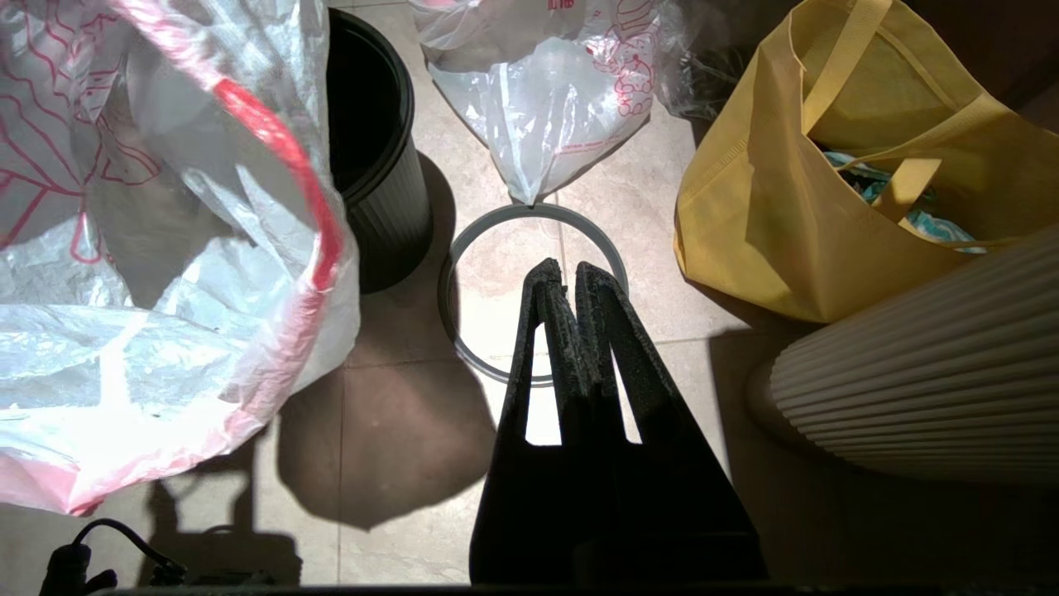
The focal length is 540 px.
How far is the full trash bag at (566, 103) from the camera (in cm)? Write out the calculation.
Real span ≈ 29.6 cm
Edge pixels: (448, 103), (652, 103)
Span in pixels = 652 − 448 = 204 px
Distance = focal length × real span ÷ span in pixels = 540 × 29.6 ÷ 204 = 78.4 cm
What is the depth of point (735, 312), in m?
0.706
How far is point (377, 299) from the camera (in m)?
0.714
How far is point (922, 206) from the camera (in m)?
0.534
